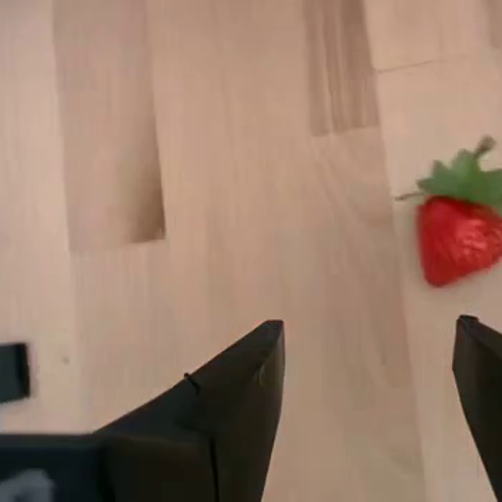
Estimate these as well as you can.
Along the gripper's pointing direction, how far is the fingertip plane from the toy strawberry at pixel (464, 236)? In cm, please.
4.2 cm
Looking at the wrist feed, should the fingers be moved up or down to point at the toy strawberry at pixel (464, 236)?
up
In this wrist-cam shot, is the toy strawberry at pixel (464, 236) on the left or the right side of the fingers?
right
